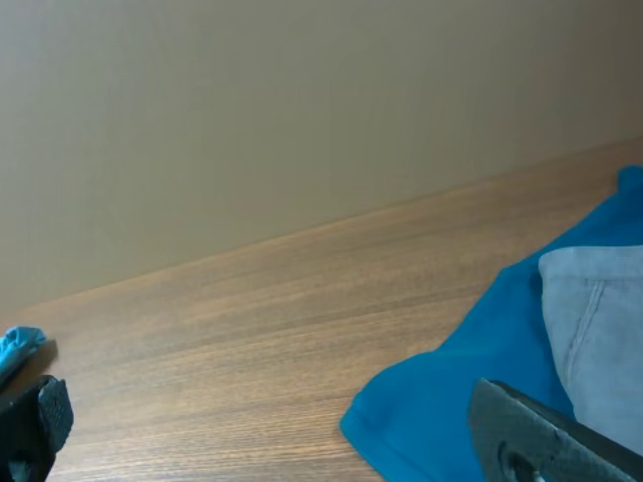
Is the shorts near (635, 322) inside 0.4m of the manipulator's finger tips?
Yes.
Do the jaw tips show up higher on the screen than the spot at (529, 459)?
Yes.
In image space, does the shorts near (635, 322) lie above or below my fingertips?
Above.
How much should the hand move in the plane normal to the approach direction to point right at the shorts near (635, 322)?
Right 0.217m, then down 0.080m.
